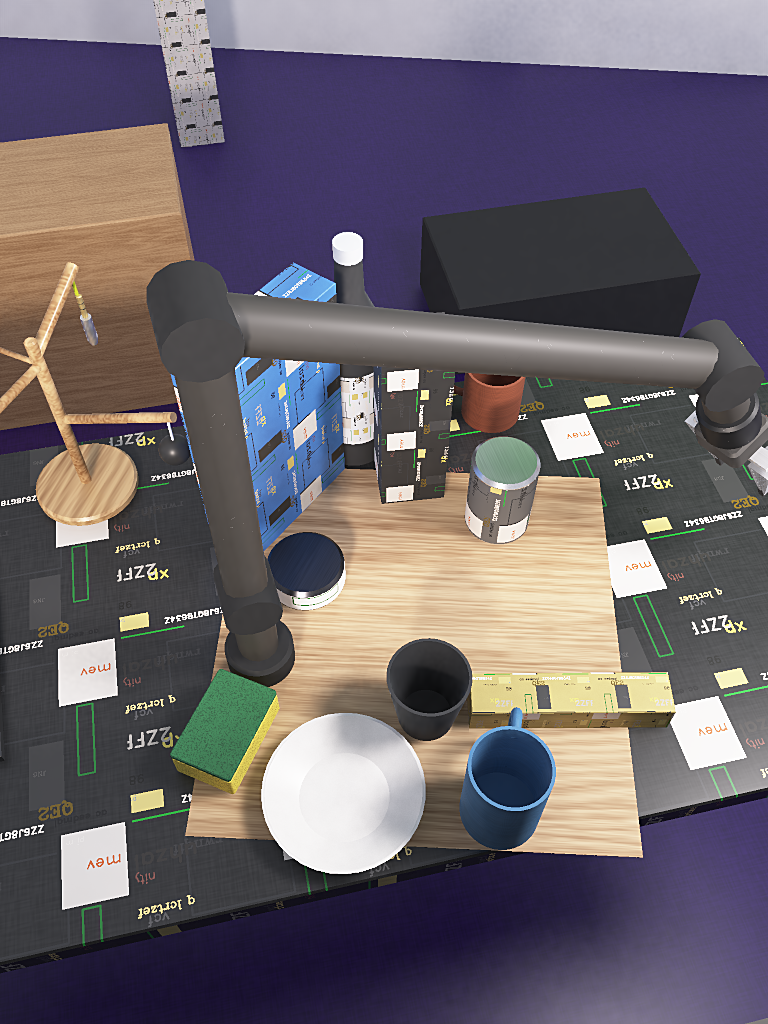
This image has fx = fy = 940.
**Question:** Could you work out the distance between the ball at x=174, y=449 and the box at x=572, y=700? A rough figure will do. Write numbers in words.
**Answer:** Forty-eight centimetres

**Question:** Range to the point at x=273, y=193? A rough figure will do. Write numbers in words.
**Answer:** Two hundred ninety-two centimetres

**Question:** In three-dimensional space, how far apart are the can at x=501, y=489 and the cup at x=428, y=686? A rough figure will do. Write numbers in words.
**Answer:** Twenty-two centimetres

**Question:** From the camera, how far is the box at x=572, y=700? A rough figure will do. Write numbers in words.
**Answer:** Ninety-two centimetres

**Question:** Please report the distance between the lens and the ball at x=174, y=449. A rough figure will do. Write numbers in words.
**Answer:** Ninety-eight centimetres

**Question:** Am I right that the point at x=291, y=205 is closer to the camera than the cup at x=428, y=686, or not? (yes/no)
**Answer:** No

